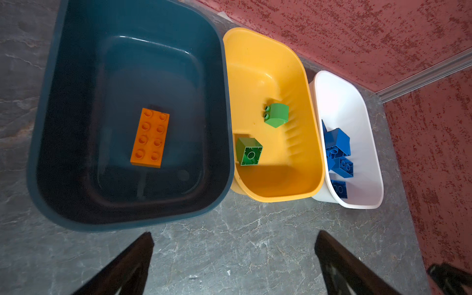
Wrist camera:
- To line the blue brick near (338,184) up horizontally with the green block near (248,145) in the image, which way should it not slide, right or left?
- right
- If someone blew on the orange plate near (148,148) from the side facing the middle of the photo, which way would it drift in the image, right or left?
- left
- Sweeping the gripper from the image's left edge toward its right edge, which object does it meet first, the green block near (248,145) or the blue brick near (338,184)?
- the green block
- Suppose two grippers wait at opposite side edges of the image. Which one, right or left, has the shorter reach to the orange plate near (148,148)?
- left
